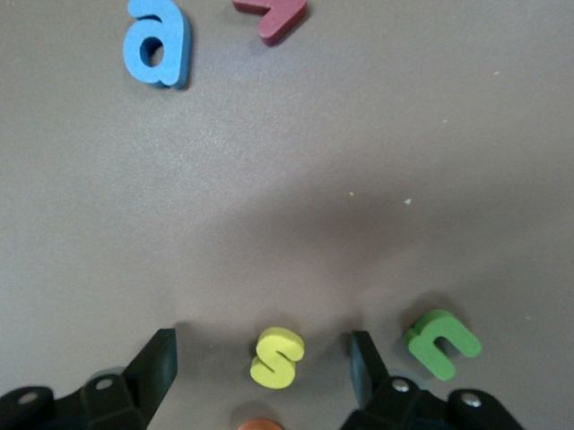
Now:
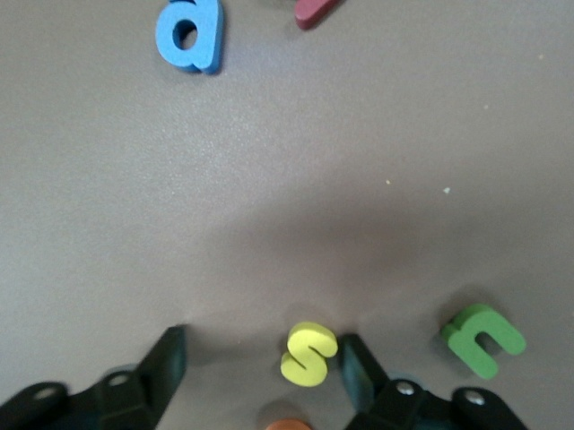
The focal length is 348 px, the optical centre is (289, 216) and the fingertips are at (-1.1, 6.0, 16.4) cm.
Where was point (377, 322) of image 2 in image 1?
[343, 325]
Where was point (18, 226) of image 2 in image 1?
out of view
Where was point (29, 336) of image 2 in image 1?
[21, 336]
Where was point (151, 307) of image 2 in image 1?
[141, 309]
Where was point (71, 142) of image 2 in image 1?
[44, 155]
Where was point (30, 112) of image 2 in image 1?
[4, 126]
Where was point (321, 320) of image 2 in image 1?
[289, 325]
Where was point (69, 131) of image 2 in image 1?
[42, 144]
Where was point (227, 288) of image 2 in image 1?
[212, 288]
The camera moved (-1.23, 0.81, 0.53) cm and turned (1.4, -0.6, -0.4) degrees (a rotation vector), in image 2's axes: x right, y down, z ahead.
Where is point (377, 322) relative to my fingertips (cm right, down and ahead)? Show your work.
In image 1: (343, 325)
Lens distortion: small
Without the rotation = (343, 325) rotated by (-1.4, 0.6, 0.4) degrees = (346, 335)
Parallax in x = 346 - 377 = -31 px
Pixels from centre = 346 - 289 = 57 px
Depth = (focal length × move right - pixels from centre × move ahead) / parallax = (348 × (-1.23) - 57 × 0.53) / (-31) = (-428.04 - 30.21) / (-31) = -458.25 / (-31) = 14.8 cm
Right of the camera = (x - centre x) × depth / focal length = (377 - 289) × 14.8 / 348 = 3.7 cm
Down from the camera = (y - centre y) × depth / focal length = (322 - 216) × 14.8 / 348 = 4.5 cm
From the fingertips = (right, down, depth) - fingertips = (3.7, 4.5, 14.8) - (-1.1, 6.0, 16.4) = (4.8, -1.5, -1.6) cm
Is that point where the fingertips would close? maybe
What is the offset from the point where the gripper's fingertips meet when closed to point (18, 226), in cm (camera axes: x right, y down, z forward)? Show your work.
In image 1: out of view, so can't triangulate
Depth ≈ 15.5 cm
Right of the camera = (x - centre x) × depth / focal length = (18 - 289) × 15.5 / 348 = -12.1 cm
Down from the camera = (y - centre y) × depth / focal length = (226 - 216) × 15.5 / 348 = 0.4 cm
From the fingertips = (right, down, depth) - fingertips = (-12.1, 0.4, 15.5) - (-1.1, 6.0, 16.4) = (-11.0, -5.6, -0.9) cm
Is that point where the fingertips would close? no
